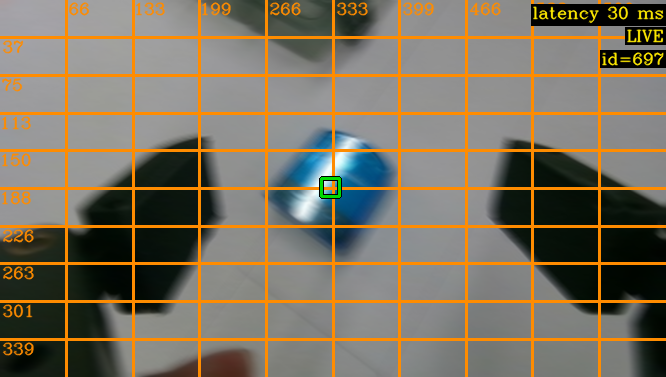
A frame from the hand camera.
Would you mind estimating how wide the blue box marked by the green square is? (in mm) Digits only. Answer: 50
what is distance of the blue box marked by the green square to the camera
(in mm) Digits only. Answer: 188
